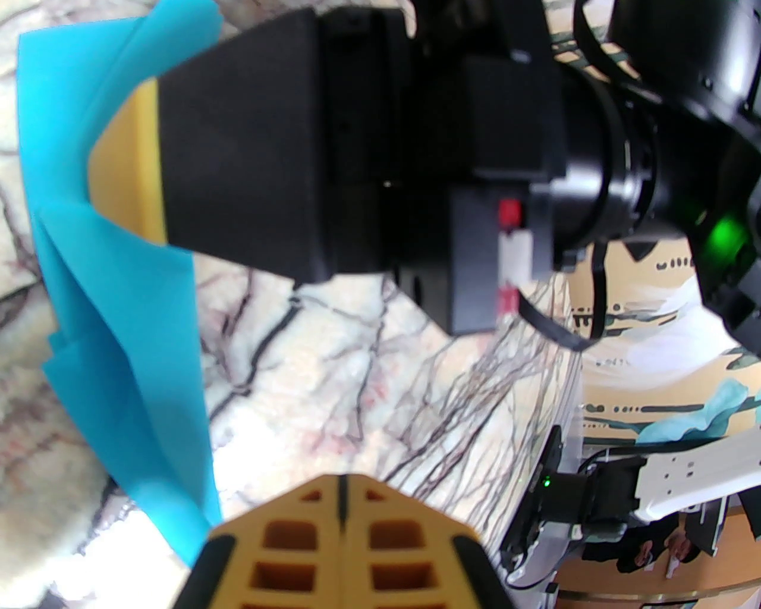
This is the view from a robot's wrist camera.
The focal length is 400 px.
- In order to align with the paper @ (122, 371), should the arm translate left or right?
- It's left for the paper @ (122, 371).
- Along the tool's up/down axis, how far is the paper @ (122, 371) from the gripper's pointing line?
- Roughly 0.7 inches up.
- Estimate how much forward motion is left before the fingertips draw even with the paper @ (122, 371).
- The paper @ (122, 371): 0.7 inches.
